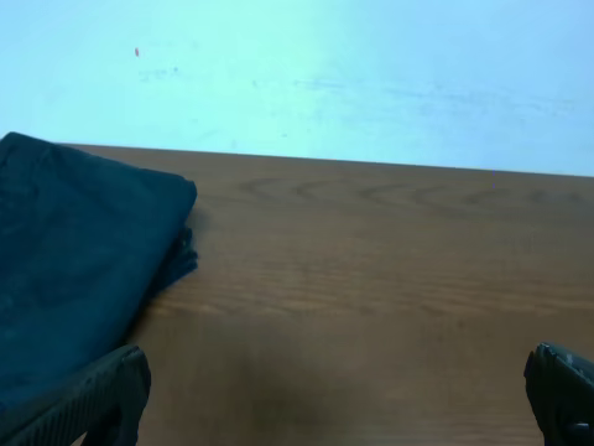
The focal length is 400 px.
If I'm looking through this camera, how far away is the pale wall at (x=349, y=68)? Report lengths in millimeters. It's about 642 millimeters away.
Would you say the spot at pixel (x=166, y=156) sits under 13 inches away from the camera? no
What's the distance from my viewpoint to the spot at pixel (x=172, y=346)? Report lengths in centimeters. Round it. I'd estimate 45 centimeters.
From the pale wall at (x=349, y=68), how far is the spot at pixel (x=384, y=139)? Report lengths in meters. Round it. About 0.15 meters.
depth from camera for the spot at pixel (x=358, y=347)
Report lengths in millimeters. 457 millimeters from the camera.
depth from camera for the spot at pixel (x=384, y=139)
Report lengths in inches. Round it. Around 29 inches.
